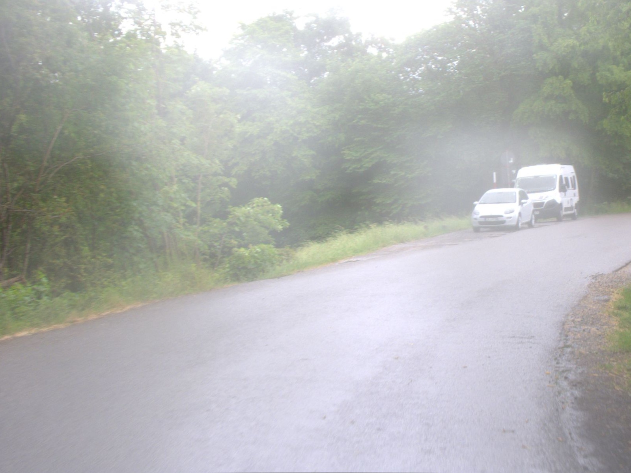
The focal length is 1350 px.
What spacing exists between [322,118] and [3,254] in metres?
53.3

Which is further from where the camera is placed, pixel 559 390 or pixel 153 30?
pixel 153 30

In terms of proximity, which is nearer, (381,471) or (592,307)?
(381,471)

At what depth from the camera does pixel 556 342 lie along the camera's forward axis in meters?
15.0

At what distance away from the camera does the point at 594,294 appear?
828 inches

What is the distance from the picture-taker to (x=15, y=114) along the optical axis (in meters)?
26.4

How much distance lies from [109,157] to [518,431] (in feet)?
67.5

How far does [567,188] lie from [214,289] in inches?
1403

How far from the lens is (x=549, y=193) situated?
183 ft

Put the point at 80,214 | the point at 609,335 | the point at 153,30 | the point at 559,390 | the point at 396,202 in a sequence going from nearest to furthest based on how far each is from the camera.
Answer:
the point at 559,390 → the point at 609,335 → the point at 80,214 → the point at 153,30 → the point at 396,202

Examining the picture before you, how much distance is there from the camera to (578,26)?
77.4 m

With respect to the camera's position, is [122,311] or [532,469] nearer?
[532,469]

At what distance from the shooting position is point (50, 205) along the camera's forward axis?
26.6 metres

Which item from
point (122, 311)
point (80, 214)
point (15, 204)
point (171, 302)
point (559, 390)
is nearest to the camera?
point (559, 390)

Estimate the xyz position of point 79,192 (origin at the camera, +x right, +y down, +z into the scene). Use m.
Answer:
(-4.76, -0.89, 27.32)

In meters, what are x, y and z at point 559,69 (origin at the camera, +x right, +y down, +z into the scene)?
(13.00, -8.88, 72.12)

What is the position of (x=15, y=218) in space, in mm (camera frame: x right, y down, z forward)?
(-5629, -330, 25400)

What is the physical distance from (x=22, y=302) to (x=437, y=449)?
1150 cm

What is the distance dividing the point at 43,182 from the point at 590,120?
5104cm

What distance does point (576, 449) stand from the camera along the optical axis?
8.88 m

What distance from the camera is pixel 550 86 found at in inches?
2955

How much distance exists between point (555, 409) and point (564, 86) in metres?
63.0

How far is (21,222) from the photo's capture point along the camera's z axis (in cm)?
2535
